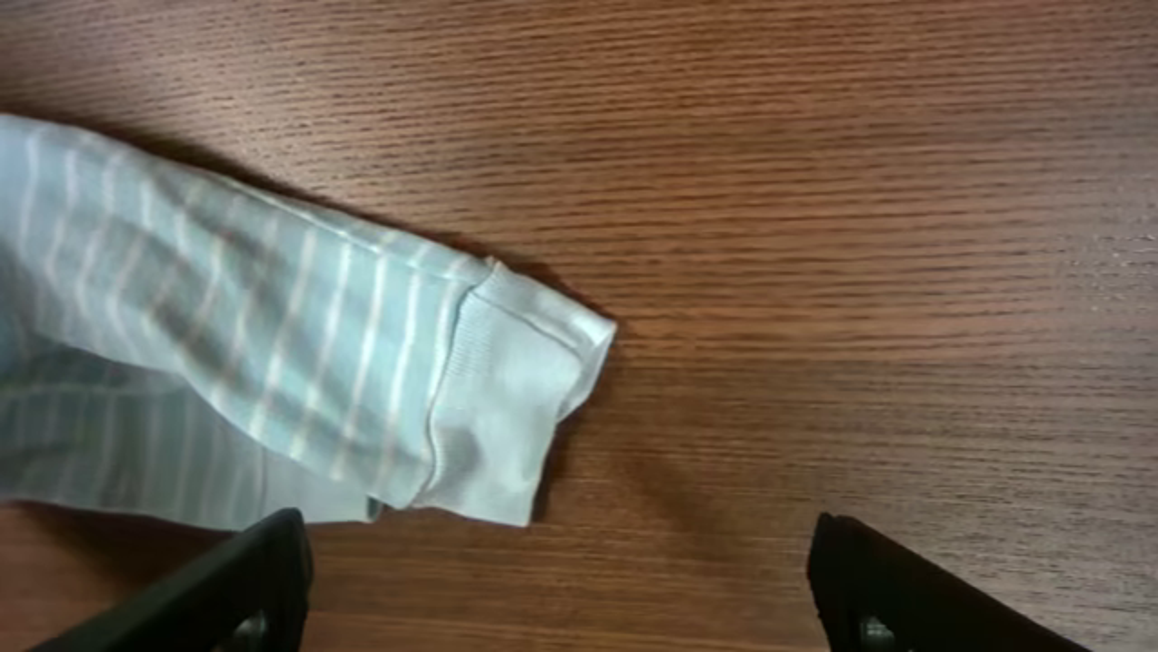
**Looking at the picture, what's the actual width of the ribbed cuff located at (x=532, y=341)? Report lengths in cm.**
roughly 3.3 cm

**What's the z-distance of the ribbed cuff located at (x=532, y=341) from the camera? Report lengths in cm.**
roughly 15.6 cm

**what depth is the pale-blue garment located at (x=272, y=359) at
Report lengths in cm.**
roughly 16.7 cm

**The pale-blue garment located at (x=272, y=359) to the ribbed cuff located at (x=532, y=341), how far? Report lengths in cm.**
roughly 7.6 cm

